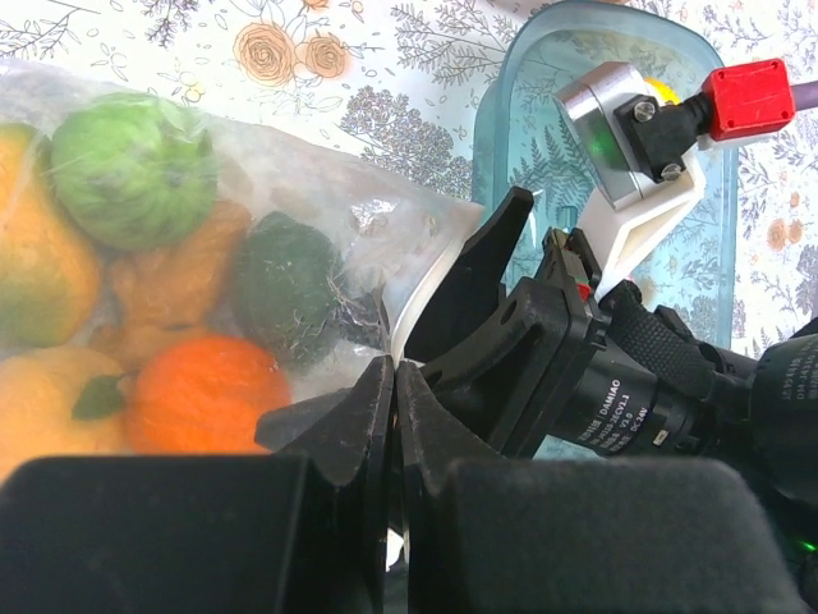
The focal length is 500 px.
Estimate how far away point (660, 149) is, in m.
0.146
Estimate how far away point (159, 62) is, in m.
0.293
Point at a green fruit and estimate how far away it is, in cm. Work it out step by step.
Location: (132, 156)
Endpoints: (51, 171), (215, 171)
Apparent size = 215 − 51 = 164 px
Actual size ≈ 8.5 cm
Depth = focal length × actual size ÷ apparent size = 500 × 8.5 ÷ 164 = 25.9 cm
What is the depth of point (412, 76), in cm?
36.5
